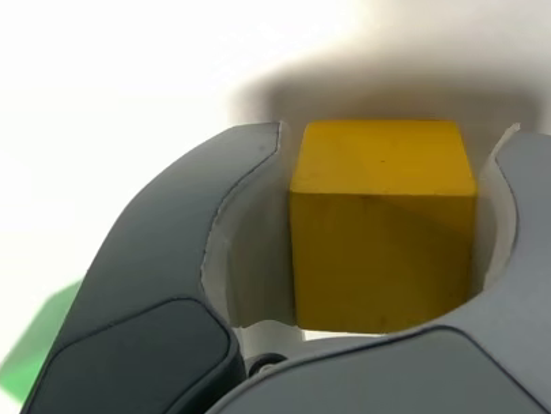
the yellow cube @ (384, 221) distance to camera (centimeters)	11
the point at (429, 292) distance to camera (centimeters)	12
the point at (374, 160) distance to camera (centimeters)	12
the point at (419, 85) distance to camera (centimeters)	14
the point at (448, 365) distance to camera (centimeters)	6
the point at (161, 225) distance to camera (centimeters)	9
